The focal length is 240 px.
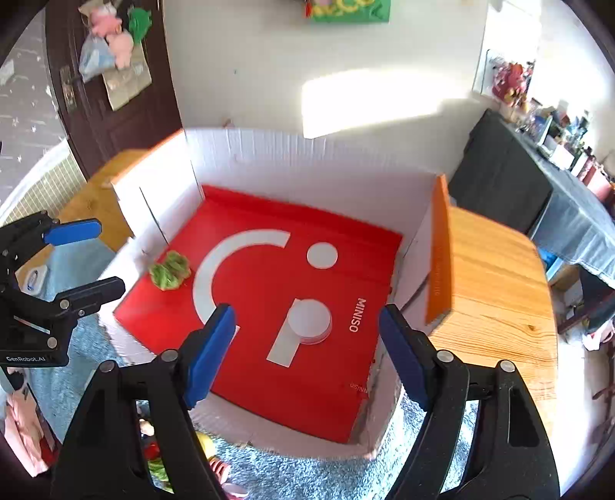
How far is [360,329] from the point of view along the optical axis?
0.199 meters

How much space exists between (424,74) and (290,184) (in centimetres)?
118.0

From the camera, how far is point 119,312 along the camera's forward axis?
0.196m

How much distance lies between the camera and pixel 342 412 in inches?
6.00

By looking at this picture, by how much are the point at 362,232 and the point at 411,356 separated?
7.44 inches

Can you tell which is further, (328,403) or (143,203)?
(143,203)

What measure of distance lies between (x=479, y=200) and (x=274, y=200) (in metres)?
0.981

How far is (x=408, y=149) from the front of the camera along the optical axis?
120.8cm

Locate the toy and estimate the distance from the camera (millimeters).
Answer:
(170,270), 209 millimeters

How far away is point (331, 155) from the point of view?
8.16 inches

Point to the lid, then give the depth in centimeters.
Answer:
(309, 320), 19.4 centimeters

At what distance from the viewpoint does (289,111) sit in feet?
4.033

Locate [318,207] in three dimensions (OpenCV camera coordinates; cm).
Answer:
(1.4, -4.3, 26.0)

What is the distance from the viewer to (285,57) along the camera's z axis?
98.3 cm

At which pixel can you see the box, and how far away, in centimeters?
(307, 154), 21.6 centimeters

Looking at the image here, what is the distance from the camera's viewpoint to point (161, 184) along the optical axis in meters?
0.227

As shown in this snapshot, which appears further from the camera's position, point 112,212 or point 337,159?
point 112,212

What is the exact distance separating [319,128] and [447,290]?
136.9 cm

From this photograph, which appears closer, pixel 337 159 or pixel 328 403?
pixel 328 403

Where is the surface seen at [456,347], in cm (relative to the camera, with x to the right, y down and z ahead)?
(14.9, 10.0, 18.5)
